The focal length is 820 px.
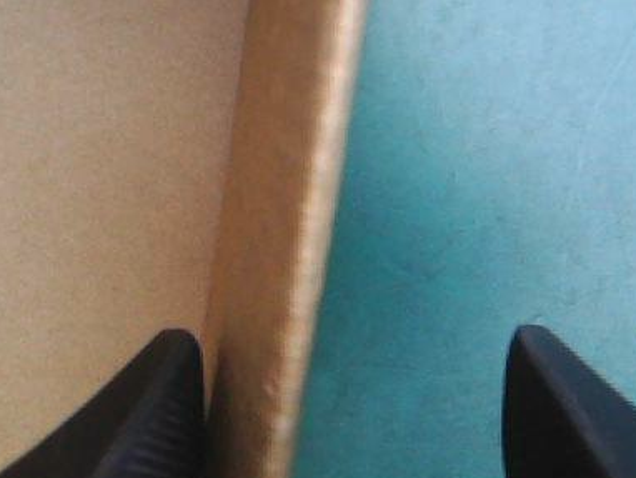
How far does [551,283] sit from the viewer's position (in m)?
0.190

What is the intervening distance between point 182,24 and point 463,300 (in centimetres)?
9.0

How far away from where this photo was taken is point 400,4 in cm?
18.0

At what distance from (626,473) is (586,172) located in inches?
4.48

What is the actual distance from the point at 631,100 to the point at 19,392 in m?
0.157

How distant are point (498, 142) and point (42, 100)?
0.341 feet

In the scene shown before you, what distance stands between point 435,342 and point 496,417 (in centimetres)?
2.3

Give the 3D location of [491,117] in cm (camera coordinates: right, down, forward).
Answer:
(3.9, -2.7, 18.3)

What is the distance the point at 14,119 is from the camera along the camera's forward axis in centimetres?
18.8

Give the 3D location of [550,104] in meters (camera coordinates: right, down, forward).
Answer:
(0.052, -0.030, 0.182)

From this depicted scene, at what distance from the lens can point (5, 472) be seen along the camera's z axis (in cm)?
8.5

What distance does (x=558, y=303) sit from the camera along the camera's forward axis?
0.191 m

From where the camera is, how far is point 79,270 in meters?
0.194

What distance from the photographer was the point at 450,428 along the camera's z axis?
197 millimetres

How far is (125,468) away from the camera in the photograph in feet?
0.288

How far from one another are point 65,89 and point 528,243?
0.111 meters

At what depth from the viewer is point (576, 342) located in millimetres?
192

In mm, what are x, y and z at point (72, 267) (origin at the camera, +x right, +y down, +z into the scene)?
(-57, 6, 194)
